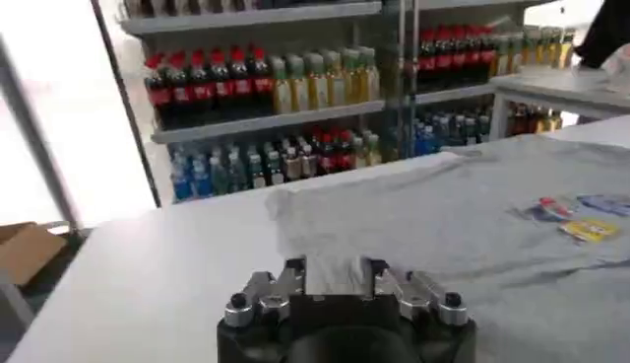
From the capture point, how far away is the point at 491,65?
142.2 cm

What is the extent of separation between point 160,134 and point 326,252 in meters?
0.989

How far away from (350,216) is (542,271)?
20.6cm

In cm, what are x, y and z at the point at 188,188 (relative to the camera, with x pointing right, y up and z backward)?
(-48.7, -1.2, -123.8)

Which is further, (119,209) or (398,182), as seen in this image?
(119,209)

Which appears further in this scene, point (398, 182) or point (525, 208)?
point (398, 182)

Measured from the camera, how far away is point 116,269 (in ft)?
1.156

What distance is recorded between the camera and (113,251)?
38.6 cm

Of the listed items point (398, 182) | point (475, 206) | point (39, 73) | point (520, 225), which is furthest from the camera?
point (39, 73)

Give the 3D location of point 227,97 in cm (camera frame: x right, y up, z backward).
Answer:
(-31.6, 31.7, -116.4)

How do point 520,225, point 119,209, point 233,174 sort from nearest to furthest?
point 520,225 < point 233,174 < point 119,209

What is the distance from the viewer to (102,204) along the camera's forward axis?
1778 mm

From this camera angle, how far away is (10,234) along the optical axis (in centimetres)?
159.9

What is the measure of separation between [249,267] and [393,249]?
15.3 centimetres

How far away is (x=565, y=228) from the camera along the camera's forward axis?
35.3 centimetres

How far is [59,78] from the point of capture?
1.512 metres

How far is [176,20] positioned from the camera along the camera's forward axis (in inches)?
40.52

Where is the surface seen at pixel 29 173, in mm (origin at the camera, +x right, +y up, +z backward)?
(-1459, 64, -1638)

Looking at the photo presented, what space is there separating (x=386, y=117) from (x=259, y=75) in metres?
0.538

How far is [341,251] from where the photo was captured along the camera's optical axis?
1.145 feet

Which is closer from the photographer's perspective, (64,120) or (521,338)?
(521,338)

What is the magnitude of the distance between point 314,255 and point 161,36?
132.3cm

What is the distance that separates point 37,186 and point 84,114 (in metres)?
0.470
